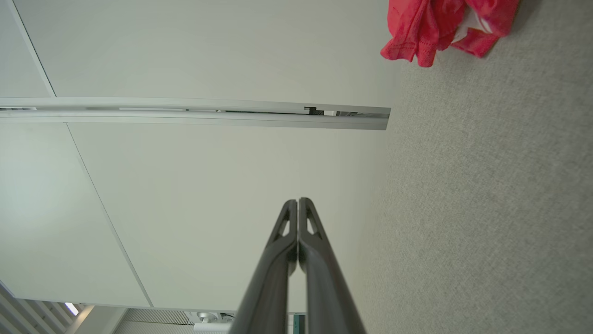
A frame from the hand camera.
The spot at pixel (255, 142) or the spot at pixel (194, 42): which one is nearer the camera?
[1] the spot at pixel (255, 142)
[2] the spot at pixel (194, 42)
2
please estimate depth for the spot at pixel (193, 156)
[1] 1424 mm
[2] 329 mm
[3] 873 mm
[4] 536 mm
4
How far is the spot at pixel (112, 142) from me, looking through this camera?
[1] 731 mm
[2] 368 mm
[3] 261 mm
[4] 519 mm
4
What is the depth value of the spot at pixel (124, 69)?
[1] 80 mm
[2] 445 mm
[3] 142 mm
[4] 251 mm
2
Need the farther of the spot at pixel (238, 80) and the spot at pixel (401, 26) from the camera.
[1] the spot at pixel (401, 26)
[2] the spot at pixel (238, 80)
2
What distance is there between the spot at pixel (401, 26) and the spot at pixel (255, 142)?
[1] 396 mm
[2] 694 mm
1
